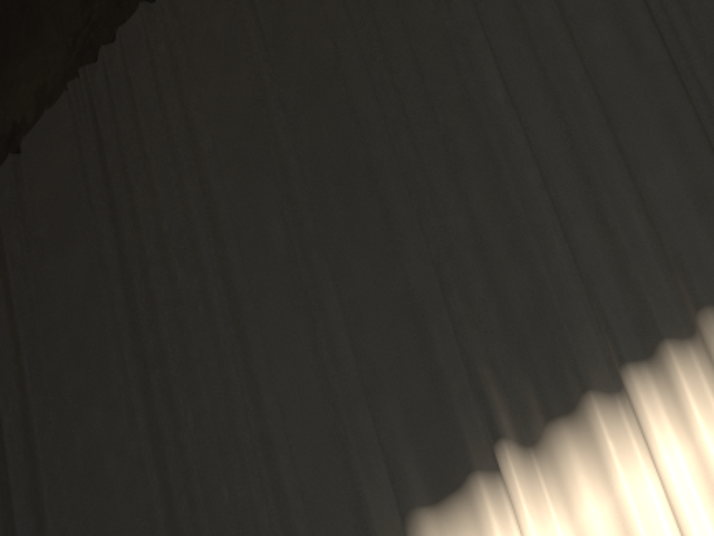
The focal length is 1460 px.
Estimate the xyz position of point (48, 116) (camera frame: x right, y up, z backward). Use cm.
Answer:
(-199, 95, -985)

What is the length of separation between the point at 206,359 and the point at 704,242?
3.00 m

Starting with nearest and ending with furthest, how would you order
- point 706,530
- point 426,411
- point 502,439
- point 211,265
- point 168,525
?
point 706,530 < point 502,439 < point 426,411 < point 168,525 < point 211,265

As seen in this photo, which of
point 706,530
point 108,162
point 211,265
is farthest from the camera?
point 108,162

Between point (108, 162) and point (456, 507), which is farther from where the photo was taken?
point (108, 162)

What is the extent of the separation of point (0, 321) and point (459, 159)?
3.84 metres

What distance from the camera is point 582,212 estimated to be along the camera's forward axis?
6.32 metres

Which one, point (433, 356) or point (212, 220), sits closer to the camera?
point (433, 356)

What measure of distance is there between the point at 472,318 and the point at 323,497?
113cm

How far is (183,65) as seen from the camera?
889 centimetres

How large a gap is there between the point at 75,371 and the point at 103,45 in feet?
7.04

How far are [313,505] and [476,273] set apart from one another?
4.34 feet

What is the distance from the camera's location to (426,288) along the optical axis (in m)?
6.84

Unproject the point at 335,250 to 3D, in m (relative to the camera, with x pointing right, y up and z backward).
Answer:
(-0.11, 0.08, -7.33)

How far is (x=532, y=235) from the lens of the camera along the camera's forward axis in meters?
6.44

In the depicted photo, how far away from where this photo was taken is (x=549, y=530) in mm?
5866

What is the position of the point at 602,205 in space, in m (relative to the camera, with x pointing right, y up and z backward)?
(1.02, 0.25, -6.22)

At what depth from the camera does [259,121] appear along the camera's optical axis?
8182 mm

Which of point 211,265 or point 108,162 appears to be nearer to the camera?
point 211,265

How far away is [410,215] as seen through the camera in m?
7.12

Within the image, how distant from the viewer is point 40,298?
30.4 ft

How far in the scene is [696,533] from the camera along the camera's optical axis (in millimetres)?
5344

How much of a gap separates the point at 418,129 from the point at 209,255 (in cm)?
154
